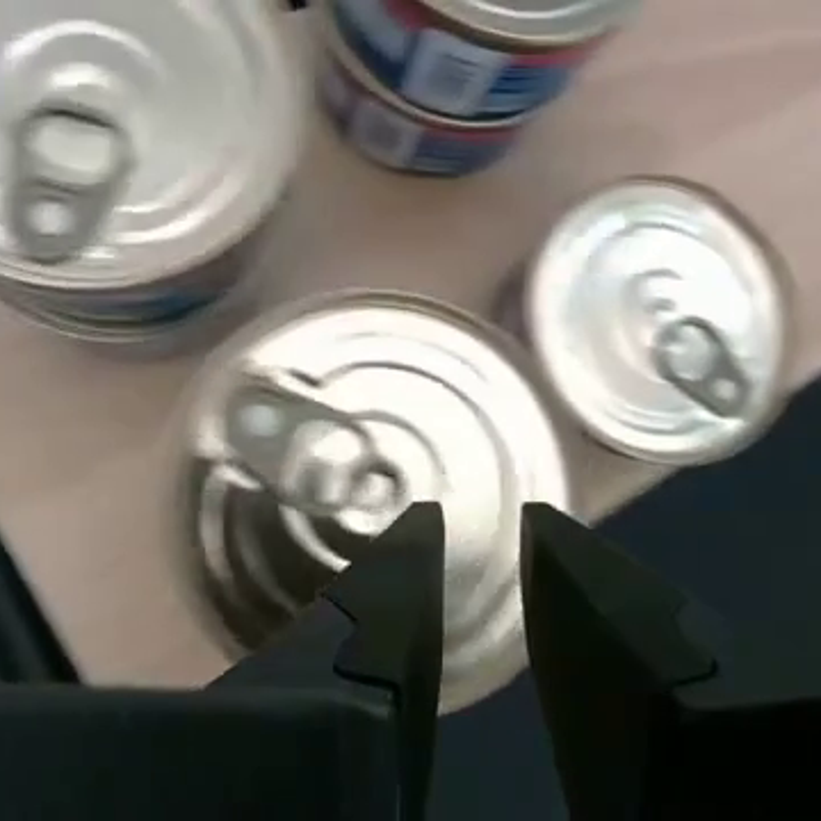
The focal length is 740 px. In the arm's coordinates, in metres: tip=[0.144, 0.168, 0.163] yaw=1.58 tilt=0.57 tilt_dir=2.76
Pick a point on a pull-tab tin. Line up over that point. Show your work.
Pull-tab tin: pixel (338, 477)
Going straight down, the gripper lands at: (334, 547)
Gap right in the image ≈ -0.015 m
Gap up in the image ≈ 0.014 m
Image right, in the arm's axes = (cos(yaw), sin(yaw)) = (cos(1.58), sin(1.58)) = (-0.009, 1.000)
Image up, in the arm's axes = (-sin(yaw), cos(yaw)) = (-1.000, -0.009)
Move = gap right × image right + gap up × image up = -0.015 × (-0.009, 1.000) + 0.014 × (-1.000, -0.009) = (-0.014, -0.015) m
Goal = tip + move = (0.144, 0.168) + (-0.014, -0.015) = (0.130, 0.153) m
Distance to move = √((-0.014)² + (-0.015)²) = 0.021 m
Lined up before moving (within 0.02 m)? 0.021 ≥ 0.02, so no
